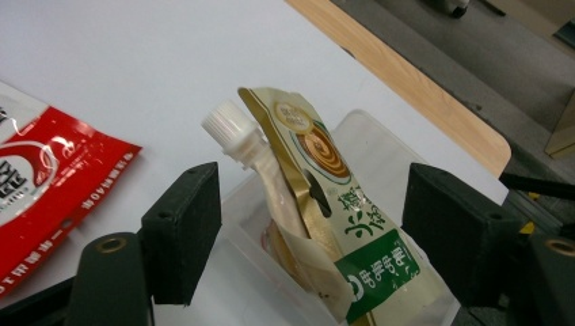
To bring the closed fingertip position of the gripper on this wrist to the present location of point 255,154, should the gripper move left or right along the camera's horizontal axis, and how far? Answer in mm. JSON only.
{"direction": "left", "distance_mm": 22}

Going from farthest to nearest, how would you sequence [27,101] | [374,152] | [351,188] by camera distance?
[27,101] > [374,152] > [351,188]

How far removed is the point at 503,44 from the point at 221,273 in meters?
1.893

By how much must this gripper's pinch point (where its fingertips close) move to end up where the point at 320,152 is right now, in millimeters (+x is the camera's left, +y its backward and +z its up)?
(-8, -34, 11)

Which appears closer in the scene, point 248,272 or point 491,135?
point 248,272

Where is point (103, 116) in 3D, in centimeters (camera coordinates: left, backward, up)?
(17.0, -27.1, 4.3)

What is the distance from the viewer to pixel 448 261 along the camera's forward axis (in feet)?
0.255

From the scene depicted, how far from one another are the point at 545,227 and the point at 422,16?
3.611 feet

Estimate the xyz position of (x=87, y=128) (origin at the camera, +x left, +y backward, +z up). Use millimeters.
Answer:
(178, -261, 30)

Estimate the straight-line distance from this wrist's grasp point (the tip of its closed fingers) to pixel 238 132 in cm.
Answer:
3.6

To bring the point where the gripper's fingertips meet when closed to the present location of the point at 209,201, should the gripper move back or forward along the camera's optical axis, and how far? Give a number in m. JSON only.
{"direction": "back", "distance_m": 0.023}

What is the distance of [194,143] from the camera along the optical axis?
0.908 feet

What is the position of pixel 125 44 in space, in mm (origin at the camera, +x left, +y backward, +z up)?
(173, -313, 127)

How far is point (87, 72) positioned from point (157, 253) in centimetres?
29.7

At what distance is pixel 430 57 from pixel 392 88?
46.39 inches

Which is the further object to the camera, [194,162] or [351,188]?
[194,162]

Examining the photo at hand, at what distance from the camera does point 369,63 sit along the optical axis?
404 millimetres

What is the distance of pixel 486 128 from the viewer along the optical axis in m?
0.393

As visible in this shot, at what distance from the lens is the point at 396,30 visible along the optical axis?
1411 mm

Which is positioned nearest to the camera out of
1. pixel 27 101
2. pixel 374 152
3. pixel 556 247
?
pixel 556 247

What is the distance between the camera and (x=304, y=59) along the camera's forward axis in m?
0.355

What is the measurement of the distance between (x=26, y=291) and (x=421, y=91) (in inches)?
17.73

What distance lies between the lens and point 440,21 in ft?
4.966

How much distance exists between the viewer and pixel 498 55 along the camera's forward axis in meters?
1.477

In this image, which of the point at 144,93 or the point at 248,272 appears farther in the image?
the point at 144,93

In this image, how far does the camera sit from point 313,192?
5.06 inches

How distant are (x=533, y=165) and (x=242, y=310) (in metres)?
1.416
